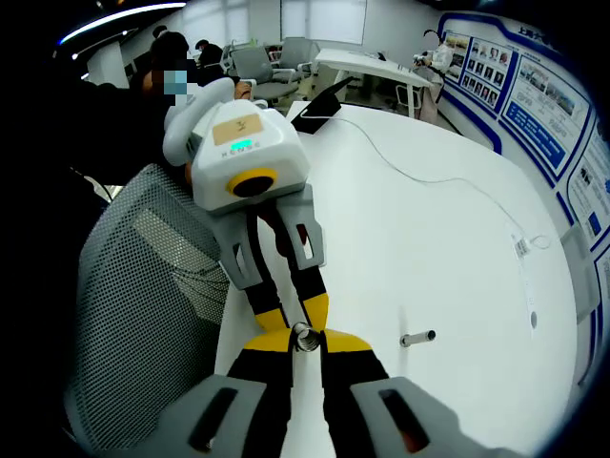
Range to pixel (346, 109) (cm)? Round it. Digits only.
54
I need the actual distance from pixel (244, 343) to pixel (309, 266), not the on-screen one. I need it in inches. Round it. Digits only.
5
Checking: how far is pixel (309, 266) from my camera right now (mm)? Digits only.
148
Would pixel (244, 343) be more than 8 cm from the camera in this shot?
Yes
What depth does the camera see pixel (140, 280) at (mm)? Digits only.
149
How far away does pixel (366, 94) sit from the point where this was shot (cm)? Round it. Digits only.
245
